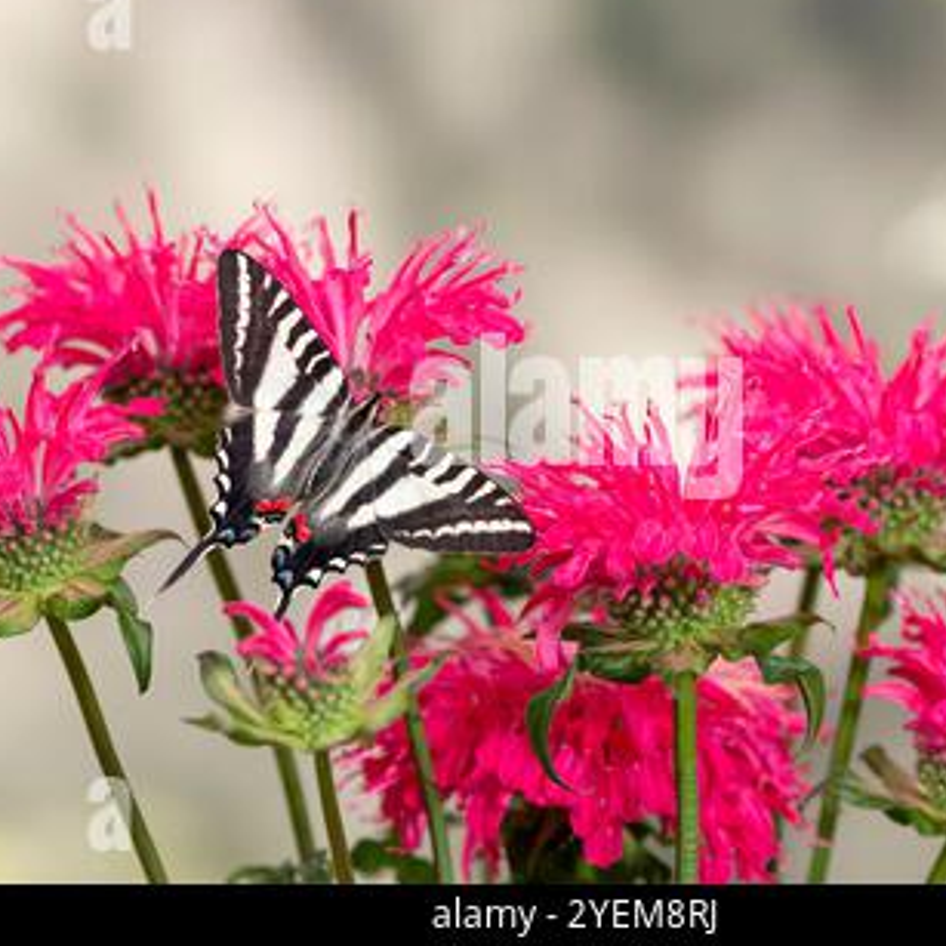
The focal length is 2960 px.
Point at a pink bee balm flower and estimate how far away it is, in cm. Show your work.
Location: (596, 759)
Edge pixels: (352, 756), (802, 778)
Apparent size = √((802 - 352)² + (778 - 756)²) = 451 px
Real size ≈ 9.0 cm
Distance from the camera = focal length · real size / apparent size = 2960 · 9.0 / 451 = 59.1 cm
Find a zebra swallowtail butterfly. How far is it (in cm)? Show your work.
Location: (328, 454)
Edge pixels: (217, 275), (488, 553)
Apparent size = √((488 - 217)² + (553 - 275)²) = 388 px
Real size ≈ 7.1 cm
Distance from the camera = focal length · real size / apparent size = 2960 · 7.1 / 388 = 54.2 cm
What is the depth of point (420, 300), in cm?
55.5
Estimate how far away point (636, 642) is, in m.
0.531
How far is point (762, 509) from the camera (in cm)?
53.0
